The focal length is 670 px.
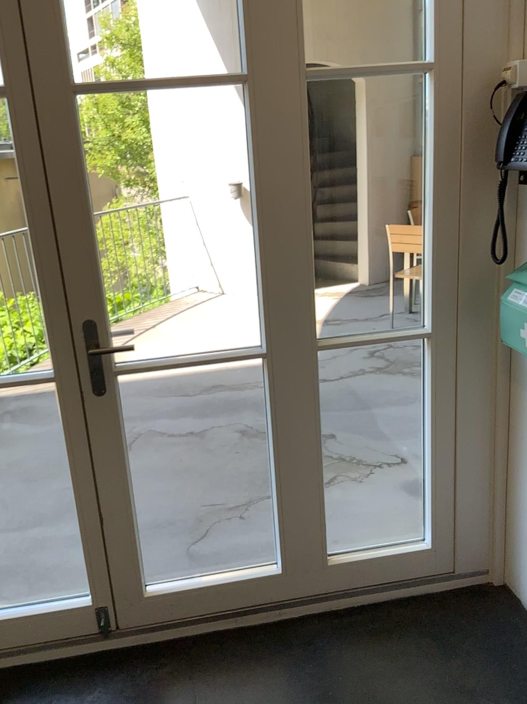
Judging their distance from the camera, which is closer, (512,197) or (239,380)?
(512,197)

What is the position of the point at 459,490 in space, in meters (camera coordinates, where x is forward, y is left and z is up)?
(2.31, -0.67, -0.47)

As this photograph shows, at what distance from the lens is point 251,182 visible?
74.8 inches

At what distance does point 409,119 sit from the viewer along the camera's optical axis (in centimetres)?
286

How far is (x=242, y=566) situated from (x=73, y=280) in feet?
4.14

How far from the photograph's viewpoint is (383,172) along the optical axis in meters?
3.06

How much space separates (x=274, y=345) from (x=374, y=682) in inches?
40.7

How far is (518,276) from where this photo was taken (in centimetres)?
206

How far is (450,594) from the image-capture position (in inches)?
92.7

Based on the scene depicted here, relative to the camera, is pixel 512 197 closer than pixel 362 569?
Yes

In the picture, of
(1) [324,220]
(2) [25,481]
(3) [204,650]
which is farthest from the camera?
(1) [324,220]

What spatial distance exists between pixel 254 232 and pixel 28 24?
2.58 ft

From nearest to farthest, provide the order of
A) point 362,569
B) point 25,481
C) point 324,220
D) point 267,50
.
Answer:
1. point 267,50
2. point 362,569
3. point 25,481
4. point 324,220

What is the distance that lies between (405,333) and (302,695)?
1.72 metres

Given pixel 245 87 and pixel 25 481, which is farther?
pixel 25 481

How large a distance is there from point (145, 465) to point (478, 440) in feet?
5.70

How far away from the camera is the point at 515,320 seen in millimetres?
2091

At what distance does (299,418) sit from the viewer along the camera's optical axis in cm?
212

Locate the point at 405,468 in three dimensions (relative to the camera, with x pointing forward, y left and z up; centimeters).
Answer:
(319, -67, -55)

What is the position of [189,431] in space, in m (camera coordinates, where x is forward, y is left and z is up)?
(3.74, 0.41, -0.44)

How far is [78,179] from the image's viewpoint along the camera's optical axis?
6.11ft

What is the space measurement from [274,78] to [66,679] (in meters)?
1.89

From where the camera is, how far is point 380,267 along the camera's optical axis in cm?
359
